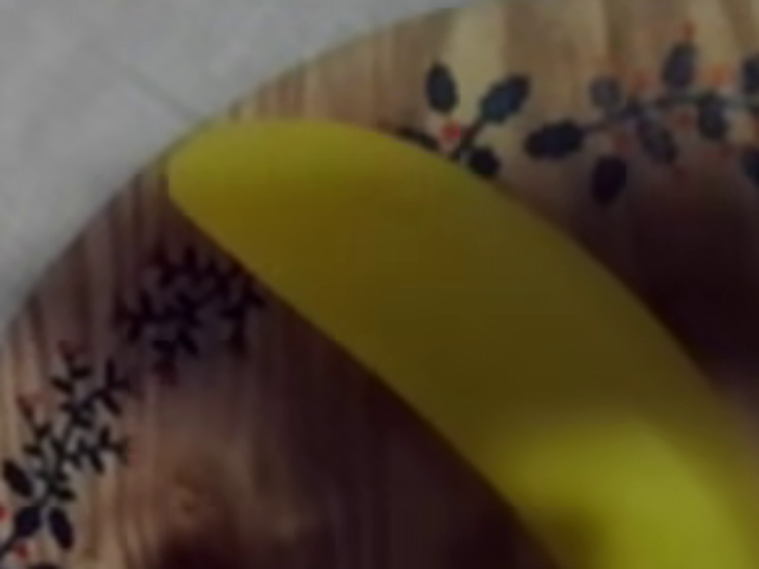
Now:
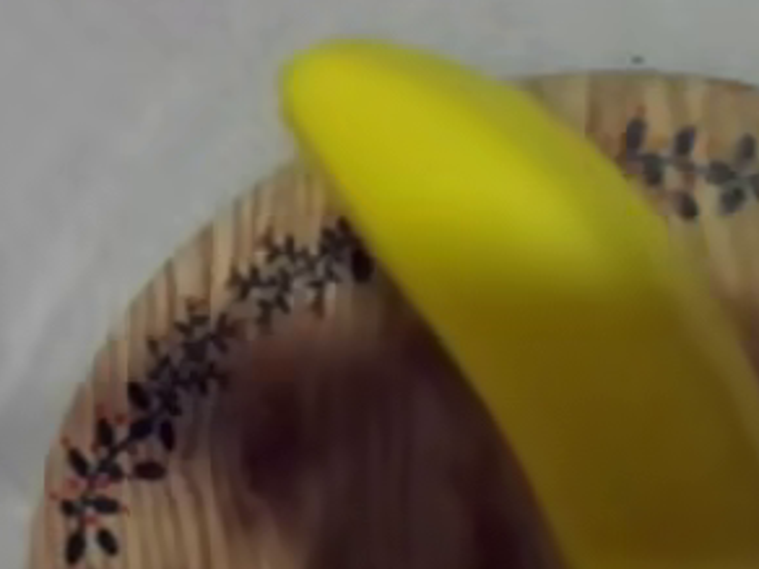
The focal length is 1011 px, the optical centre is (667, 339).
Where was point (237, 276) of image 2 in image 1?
[124, 309]
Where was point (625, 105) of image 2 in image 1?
[662, 23]
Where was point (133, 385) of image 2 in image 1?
[8, 466]
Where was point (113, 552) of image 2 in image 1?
out of view
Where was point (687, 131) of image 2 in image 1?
[757, 58]
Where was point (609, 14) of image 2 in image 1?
out of view
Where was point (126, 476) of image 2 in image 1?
out of view
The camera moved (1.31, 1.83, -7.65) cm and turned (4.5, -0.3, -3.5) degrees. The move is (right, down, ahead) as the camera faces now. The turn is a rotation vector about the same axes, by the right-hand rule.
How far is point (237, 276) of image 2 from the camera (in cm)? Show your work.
Match in image 1: (124, 309)
Lens distortion: too large to triangulate
Depth by eye ≈ 23.3 cm
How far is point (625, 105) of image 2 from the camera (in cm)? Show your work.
Match in image 1: (662, 23)
Lens distortion: too large to triangulate
Depth by eye ≈ 23.7 cm
